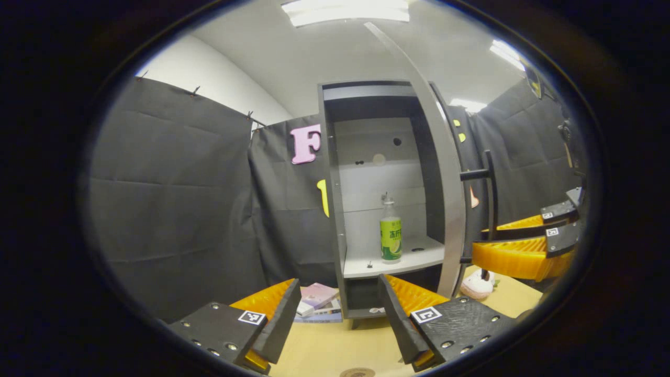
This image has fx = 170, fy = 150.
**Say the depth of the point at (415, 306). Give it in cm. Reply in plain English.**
The estimated depth of the point at (415, 306) from the camera is 7.8 centimeters.

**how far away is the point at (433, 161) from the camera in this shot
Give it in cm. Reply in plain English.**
Looking through the camera, the point at (433, 161) is about 54.4 centimeters away.

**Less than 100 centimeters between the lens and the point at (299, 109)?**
No.

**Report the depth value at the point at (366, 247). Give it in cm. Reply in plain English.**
From the viewpoint of this photo, the point at (366, 247) is 64.7 centimeters away.

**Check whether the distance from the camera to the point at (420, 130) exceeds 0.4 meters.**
Yes.

